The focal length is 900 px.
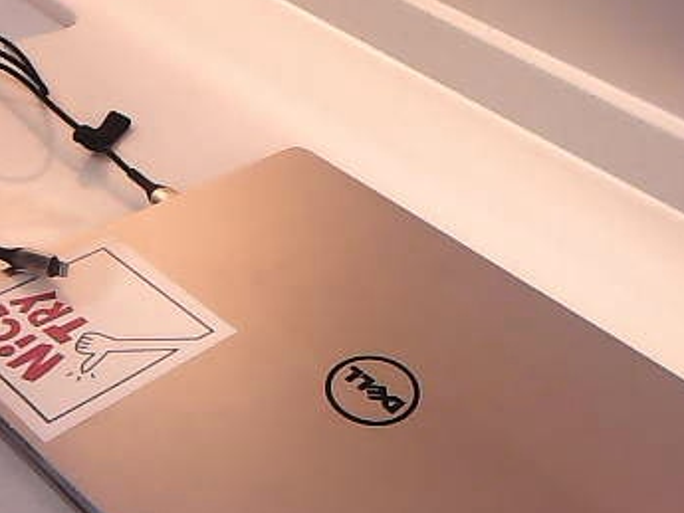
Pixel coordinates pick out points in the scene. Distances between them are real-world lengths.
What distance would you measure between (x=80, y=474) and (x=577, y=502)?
185 mm

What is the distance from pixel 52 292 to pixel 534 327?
217mm

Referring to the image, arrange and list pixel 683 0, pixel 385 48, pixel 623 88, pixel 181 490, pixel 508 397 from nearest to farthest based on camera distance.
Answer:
pixel 181 490 < pixel 508 397 < pixel 683 0 < pixel 623 88 < pixel 385 48

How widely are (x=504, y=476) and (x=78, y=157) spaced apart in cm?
31.2

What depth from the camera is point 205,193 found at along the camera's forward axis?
0.48 metres

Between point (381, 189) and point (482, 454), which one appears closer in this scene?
point (482, 454)

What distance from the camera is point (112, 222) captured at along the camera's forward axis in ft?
1.49

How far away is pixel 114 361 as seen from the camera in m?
0.38

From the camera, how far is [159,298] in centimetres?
41.5

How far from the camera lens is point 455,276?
44.7cm

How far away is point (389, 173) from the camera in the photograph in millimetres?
554

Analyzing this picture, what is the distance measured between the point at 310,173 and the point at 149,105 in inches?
5.39

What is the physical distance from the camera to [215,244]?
44.8 centimetres

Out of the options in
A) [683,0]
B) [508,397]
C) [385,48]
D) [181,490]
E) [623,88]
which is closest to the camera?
[181,490]

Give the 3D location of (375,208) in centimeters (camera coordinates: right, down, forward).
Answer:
(1.8, -2.6, 48.6)

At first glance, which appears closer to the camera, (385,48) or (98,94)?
(98,94)

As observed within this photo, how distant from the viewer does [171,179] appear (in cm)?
52.6

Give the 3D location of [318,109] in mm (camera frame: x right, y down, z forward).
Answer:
(-16, -98, 606)

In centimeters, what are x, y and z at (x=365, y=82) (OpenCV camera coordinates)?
(1.7, -12.5, 64.5)

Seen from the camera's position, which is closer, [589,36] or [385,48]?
[589,36]

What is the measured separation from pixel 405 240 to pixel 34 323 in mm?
178

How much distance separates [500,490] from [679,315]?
188 mm

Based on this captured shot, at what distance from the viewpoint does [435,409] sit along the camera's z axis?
37.6cm
